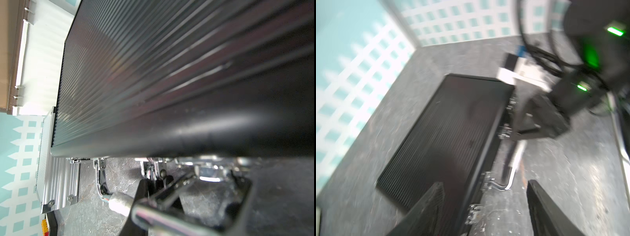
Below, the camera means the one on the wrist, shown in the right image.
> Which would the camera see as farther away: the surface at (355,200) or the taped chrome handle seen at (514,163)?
surface at (355,200)
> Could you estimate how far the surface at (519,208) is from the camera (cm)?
23.0
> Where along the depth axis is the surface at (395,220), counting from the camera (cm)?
31.0
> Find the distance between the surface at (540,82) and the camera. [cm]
20.5
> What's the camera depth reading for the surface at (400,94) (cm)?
53.1
